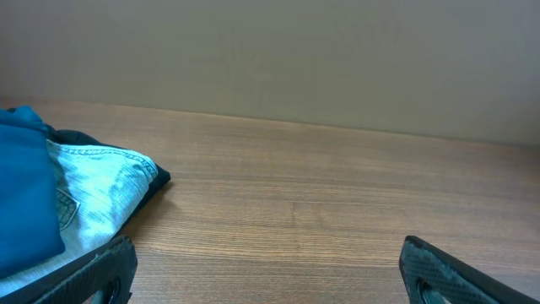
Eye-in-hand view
Operator: What distance is the blue shirt at (25, 203) from the robot's fingertips? Answer in a sentence.
Robot: It measures 233 millimetres.
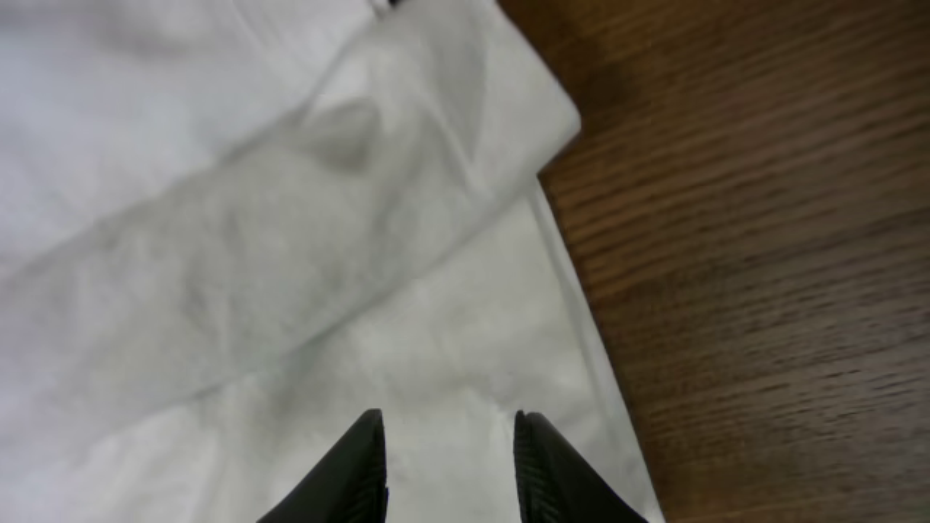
Operator: What distance is the flat cloth at (218, 218) from the robot's fingertips? Answer in a sentence.
Robot: It measures 86 millimetres.
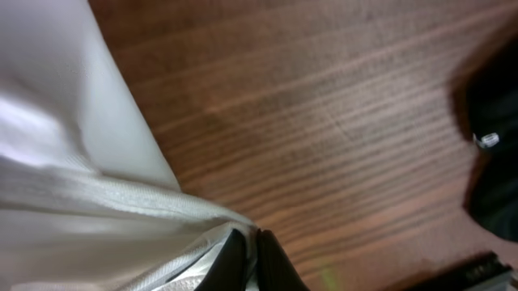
Operator: What distance is the T-shirt at (73, 186) from the robot's fingertips? Answer in a sentence.
Robot: It measures 79 millimetres.
